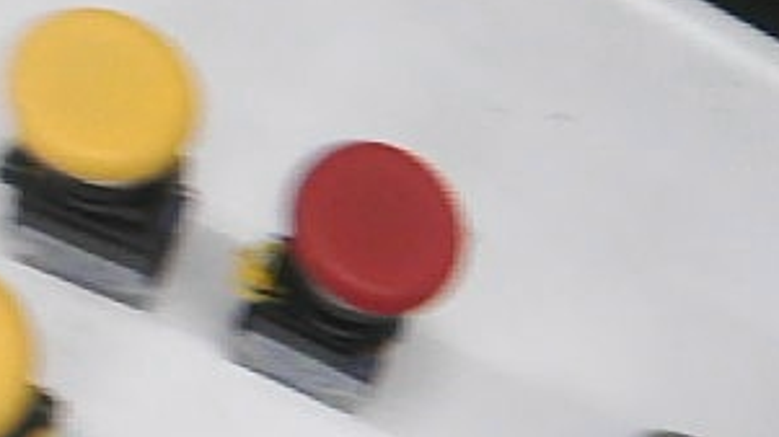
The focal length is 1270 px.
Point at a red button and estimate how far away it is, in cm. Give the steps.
Location: (376, 221)
Endpoints: (299, 189), (454, 267)
Span in pixels = √((454 - 299)² + (267 - 189)²) = 174 px
True span ≈ 3.5 cm
Distance from the camera = focal length × true span / span in pixels = 1270 × 3.5 / 174 = 25.5 cm
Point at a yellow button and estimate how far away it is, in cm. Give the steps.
Location: (107, 99)
Endpoints: (17, 54), (188, 140)
Span in pixels = √((188 - 17)² + (140 - 54)²) = 191 px
True span ≈ 3.7 cm
Distance from the camera = focal length × true span / span in pixels = 1270 × 3.7 / 191 = 24.6 cm
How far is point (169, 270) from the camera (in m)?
0.32
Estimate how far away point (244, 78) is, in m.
0.35
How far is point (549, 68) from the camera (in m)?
0.38
